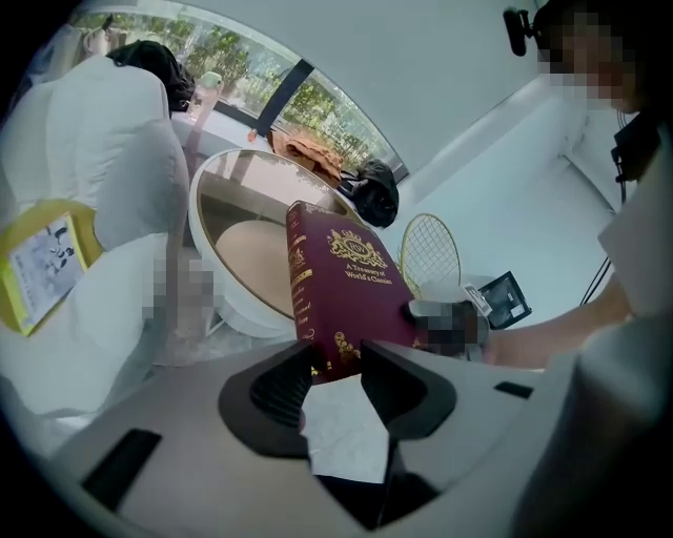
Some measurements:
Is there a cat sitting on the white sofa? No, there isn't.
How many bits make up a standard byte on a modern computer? Eight bits
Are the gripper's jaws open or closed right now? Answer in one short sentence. The gripper's jaws are partly open.
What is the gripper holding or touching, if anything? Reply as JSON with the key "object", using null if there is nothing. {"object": "dark red book"}
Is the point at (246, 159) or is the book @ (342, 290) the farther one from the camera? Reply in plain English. Of the point at (246, 159) and the book @ (342, 290), the more remote from the camera is the point at (246, 159).
